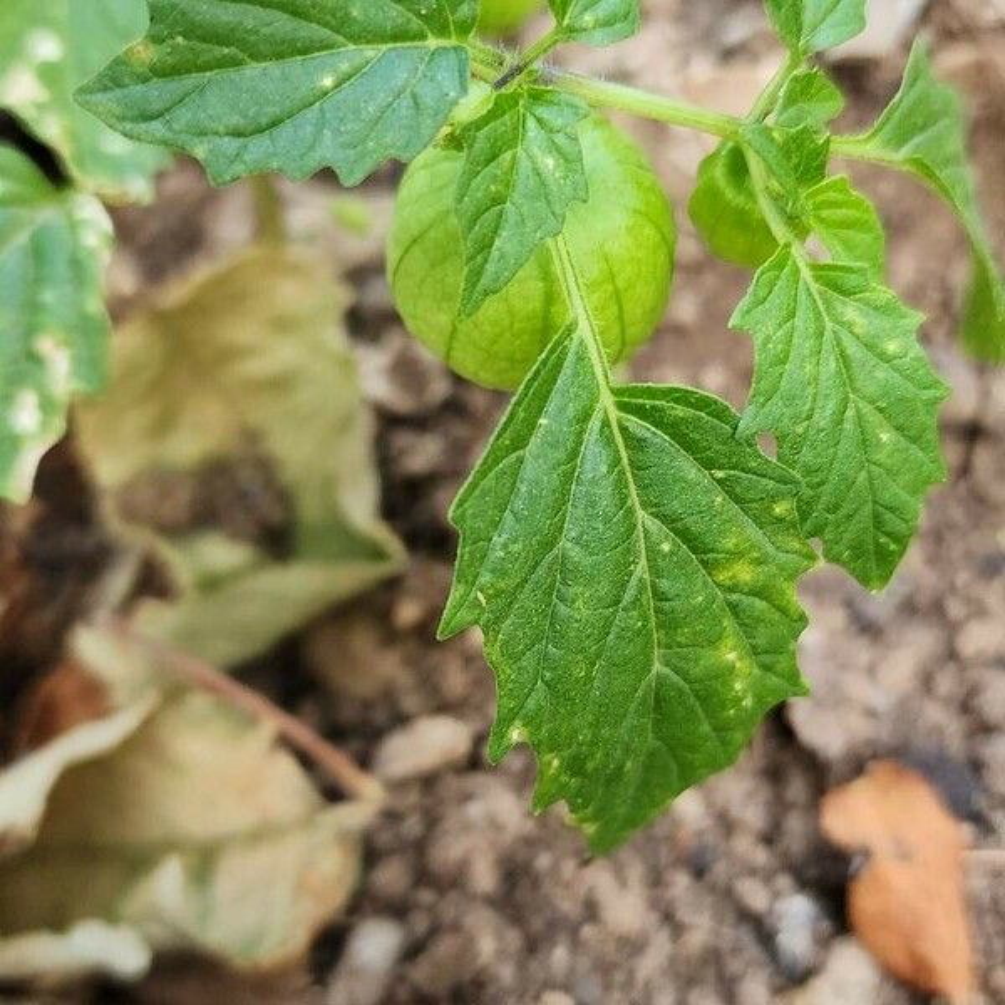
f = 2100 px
How wide is the green leaf at (659,585) from the gripper's point of view?
Just about 0.038 m.
Who's farther from the camera here, the round green fruit at (538,292) or the small branch at (262,712)?
That would be the small branch.
Next: overall length of the round green fruit at (538,292).
I'd put the round green fruit at (538,292) at 0.031 m.
The length of the small branch at (262,712) is what?
It's about 0.043 m long.
Does the dried plant debris at (243,454) have a width larger than 0.088 m? (yes/no)
no
